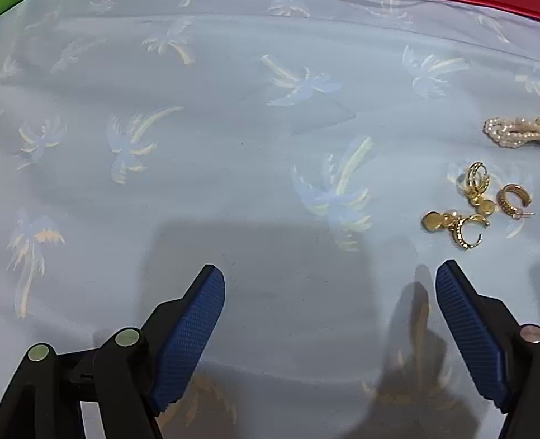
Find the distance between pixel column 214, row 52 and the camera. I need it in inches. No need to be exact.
I'd estimate 8 inches.
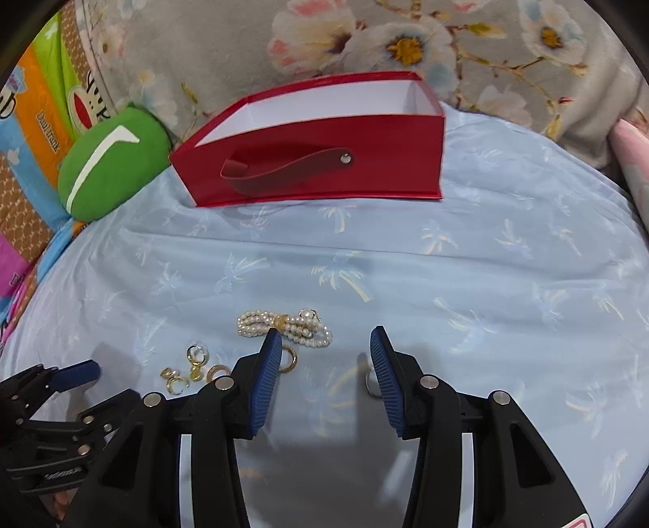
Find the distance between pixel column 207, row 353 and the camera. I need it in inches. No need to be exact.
I'd estimate 6 inches.
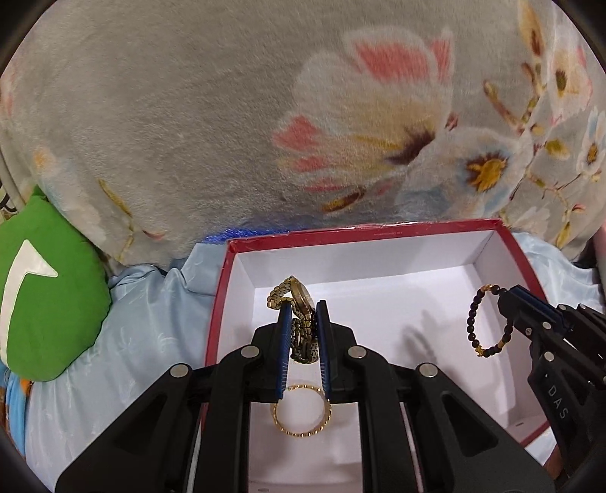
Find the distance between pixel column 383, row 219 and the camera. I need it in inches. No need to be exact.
I'd estimate 12 inches.
